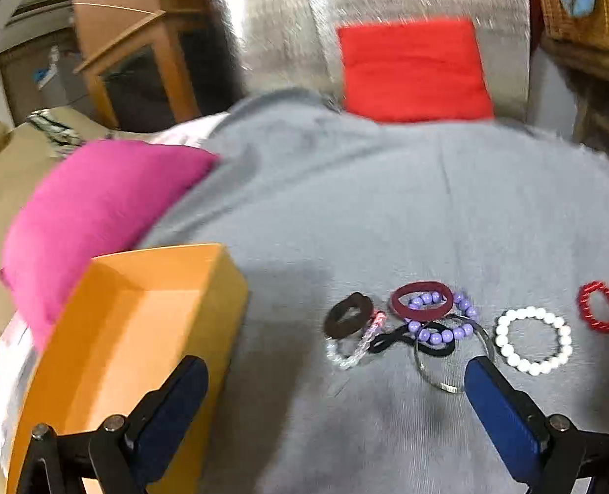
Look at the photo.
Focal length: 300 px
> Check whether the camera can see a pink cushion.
Yes.
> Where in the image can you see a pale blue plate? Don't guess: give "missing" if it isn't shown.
missing
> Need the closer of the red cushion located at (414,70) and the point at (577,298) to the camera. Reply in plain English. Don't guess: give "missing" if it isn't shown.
The point at (577,298) is nearer the lens.
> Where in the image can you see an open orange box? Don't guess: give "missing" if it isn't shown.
(138,328)
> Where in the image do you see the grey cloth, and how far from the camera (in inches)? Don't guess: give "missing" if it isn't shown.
(384,210), 13 inches
